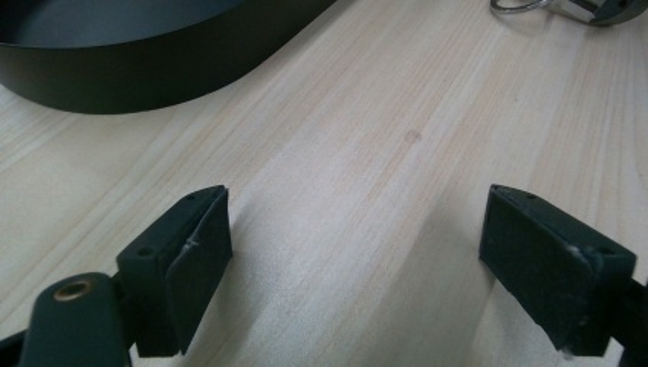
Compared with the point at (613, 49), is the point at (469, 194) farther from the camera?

no

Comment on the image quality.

Slightly soft and grainy, with muted lighting.

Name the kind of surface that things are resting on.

They are resting on a light surface with a wood-grain pattern.

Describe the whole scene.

Two dark gripper fingers reach in from the lower left and lower right, with an empty gap between them over a pale wood-grain surface. Part of a black, low-walled container with a rounded edge is at the top left. A metal ring attached to a dark and silver object is cut off at the top right.

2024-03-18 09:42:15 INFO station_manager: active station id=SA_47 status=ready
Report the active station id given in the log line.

The active station id is SA_47.

